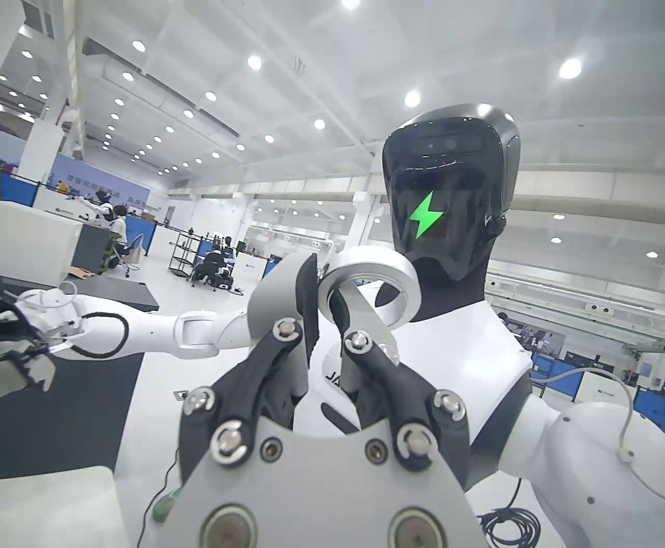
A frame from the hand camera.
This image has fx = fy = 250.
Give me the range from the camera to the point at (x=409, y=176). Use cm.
31.7
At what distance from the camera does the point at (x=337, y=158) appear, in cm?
672.6
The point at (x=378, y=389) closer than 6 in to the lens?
Yes
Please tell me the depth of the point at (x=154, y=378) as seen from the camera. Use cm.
197.9
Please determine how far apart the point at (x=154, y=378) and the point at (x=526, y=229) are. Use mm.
7741
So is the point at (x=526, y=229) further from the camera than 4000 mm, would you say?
Yes
